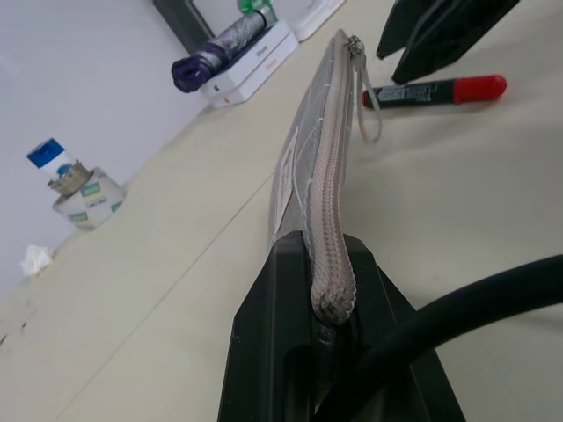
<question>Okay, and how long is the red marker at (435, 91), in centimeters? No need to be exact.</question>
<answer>10 cm</answer>
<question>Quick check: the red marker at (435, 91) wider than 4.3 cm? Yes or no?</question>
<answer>no</answer>
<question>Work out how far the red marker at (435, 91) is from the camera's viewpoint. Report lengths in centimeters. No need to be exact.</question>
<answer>26 cm</answer>
